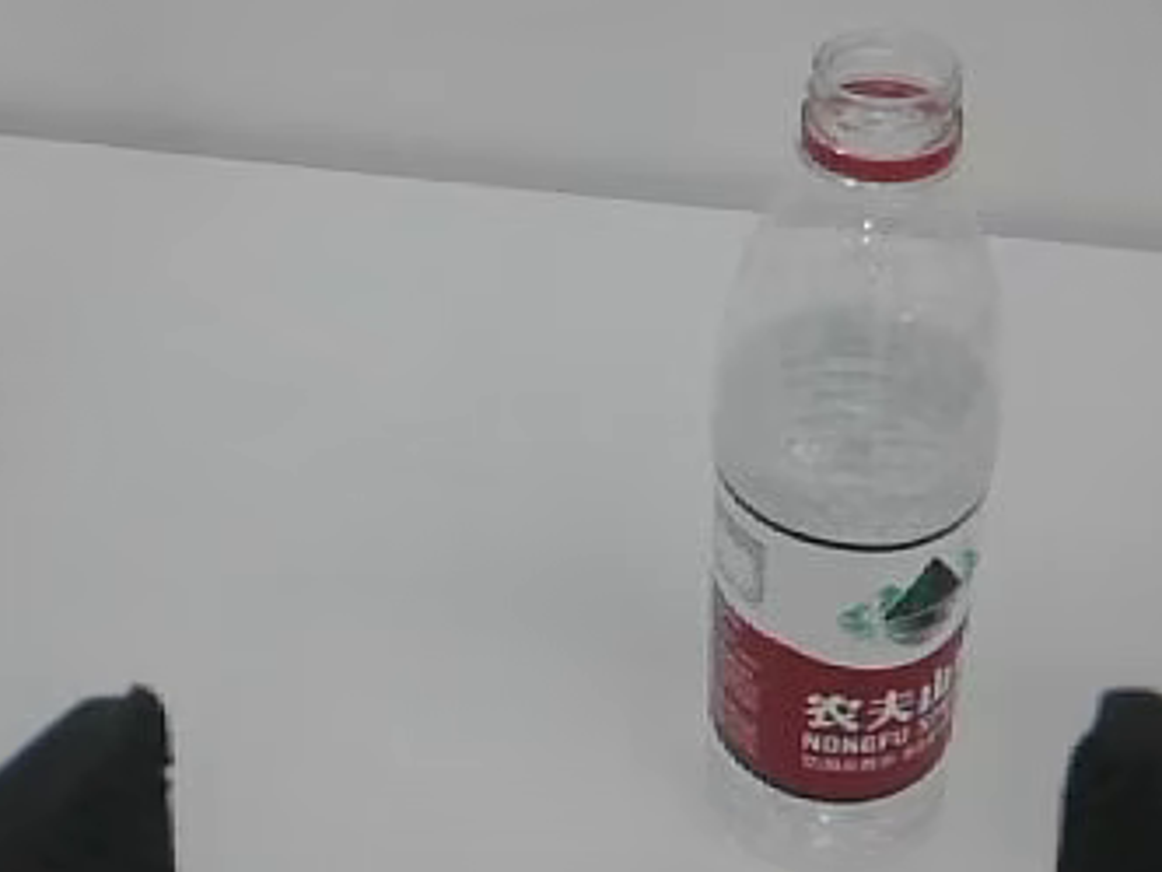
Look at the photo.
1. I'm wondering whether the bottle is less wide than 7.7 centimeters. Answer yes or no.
yes
